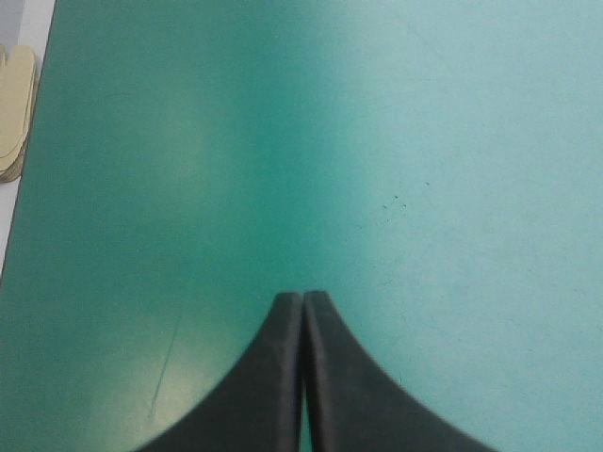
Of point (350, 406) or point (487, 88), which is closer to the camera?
point (350, 406)

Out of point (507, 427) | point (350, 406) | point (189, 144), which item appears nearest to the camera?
point (350, 406)

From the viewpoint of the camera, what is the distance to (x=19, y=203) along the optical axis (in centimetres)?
46.3

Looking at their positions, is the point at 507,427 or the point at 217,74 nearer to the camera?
the point at 507,427

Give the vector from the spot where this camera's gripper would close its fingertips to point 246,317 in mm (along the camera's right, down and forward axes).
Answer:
(-44, 64, 267)

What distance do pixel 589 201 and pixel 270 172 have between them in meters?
0.27

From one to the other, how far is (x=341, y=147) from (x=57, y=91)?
31.6 centimetres

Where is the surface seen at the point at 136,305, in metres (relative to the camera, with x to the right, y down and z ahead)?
(-0.140, 0.089, 0.406)

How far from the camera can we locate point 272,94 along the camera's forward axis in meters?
0.46

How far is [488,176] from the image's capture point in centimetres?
39.6

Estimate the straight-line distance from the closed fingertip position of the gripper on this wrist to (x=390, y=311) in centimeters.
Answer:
26.7

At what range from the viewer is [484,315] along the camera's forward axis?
359 mm

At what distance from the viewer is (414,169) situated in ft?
1.34

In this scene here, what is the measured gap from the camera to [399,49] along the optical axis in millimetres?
456

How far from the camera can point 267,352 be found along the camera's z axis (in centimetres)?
8.6

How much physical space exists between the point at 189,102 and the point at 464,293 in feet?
1.03

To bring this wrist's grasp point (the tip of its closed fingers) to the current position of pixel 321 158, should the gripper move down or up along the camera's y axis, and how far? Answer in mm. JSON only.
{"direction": "up", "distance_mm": 72}

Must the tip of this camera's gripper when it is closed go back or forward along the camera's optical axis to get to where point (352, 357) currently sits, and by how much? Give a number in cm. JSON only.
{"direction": "back", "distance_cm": 3.6}

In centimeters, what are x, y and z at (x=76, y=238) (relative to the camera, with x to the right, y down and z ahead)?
(-20.6, 3.4, 43.9)

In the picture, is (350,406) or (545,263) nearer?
(350,406)

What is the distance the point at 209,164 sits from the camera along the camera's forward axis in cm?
44.5

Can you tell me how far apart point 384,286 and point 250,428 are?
326 millimetres

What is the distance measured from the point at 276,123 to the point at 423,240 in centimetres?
17.6

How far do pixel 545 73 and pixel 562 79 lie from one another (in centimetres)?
1.4

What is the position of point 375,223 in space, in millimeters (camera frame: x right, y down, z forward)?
(66, 18, 398)

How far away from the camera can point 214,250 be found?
413mm

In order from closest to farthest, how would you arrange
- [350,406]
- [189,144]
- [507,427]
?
[350,406] → [507,427] → [189,144]
